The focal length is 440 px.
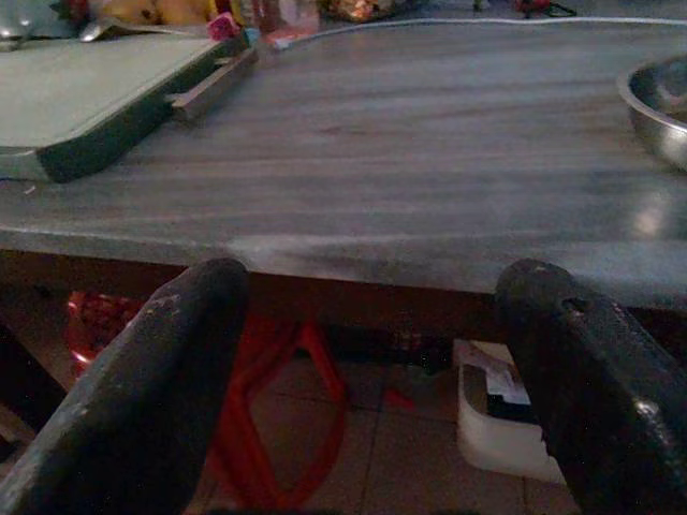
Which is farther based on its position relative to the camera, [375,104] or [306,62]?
[306,62]

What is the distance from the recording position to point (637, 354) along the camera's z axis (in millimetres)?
65

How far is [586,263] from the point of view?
165 millimetres

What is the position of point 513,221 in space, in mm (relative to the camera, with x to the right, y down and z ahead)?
(71, -15, 187)

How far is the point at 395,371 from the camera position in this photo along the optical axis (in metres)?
0.933

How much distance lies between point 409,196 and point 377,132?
0.075m

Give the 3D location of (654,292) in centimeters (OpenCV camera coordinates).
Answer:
(11.0, 1.3, 15.5)

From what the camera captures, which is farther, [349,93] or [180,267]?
[349,93]

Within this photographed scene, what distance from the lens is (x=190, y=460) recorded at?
6.9 centimetres

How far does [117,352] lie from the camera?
6.3cm

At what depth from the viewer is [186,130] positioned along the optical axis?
0.954 ft

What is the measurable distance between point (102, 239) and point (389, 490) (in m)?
0.750

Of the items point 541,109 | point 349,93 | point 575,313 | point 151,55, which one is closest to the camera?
point 575,313

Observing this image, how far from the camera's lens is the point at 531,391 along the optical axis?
0.281 feet

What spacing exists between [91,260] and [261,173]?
9.6cm

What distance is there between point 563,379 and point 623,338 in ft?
0.040

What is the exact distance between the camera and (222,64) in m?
0.369

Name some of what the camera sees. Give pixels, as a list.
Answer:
- bowl (660, 107)
